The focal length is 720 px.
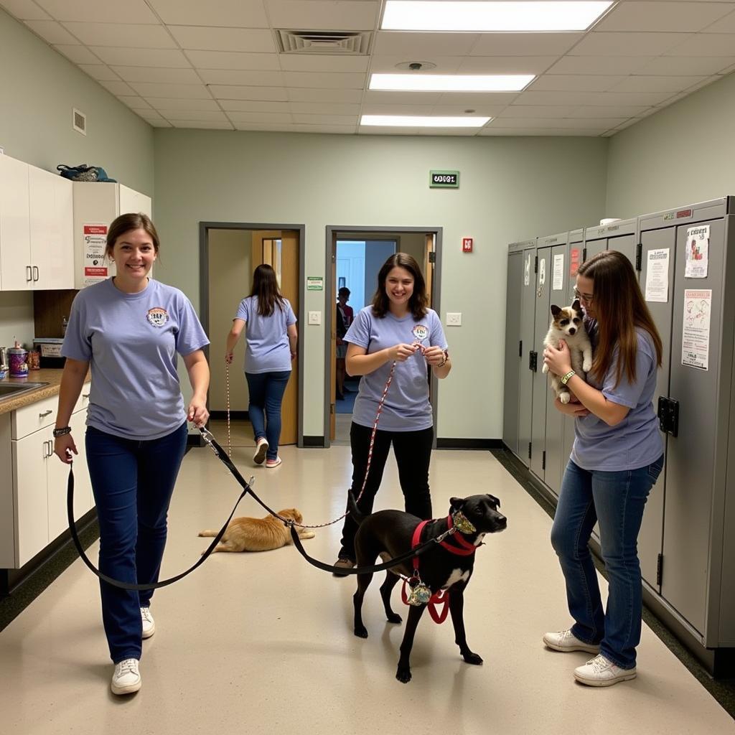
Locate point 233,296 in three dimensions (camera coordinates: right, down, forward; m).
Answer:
(-1.42, -0.76, 7.69)

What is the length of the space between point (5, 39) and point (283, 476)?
11.0 ft

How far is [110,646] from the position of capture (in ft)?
8.39

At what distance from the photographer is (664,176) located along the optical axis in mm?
5461

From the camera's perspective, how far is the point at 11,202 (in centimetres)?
343

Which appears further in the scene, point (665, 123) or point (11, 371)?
point (665, 123)

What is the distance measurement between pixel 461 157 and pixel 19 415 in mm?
4630

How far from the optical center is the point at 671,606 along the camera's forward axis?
296cm

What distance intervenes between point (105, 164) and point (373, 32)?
239cm

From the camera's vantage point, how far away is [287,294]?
6.62 metres

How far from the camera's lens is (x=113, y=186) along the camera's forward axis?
4.40 m

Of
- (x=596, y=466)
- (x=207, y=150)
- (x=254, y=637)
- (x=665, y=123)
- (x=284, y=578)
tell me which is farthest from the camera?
(x=207, y=150)

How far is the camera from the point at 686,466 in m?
2.80

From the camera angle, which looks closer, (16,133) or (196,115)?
(16,133)

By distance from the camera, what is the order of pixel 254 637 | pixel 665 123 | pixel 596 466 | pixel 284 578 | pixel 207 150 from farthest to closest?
1. pixel 207 150
2. pixel 665 123
3. pixel 284 578
4. pixel 254 637
5. pixel 596 466

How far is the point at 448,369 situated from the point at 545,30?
1992mm

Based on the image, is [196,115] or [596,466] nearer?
[596,466]

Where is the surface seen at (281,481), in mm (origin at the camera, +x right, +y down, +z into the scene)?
(-645, 856, 5445)

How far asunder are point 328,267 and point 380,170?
0.98m

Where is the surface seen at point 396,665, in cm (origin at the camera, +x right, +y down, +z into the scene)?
(11, 112, 273)

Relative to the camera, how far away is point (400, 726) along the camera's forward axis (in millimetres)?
2346

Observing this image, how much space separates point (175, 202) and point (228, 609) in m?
4.29

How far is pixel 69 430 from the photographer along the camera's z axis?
2.56 meters
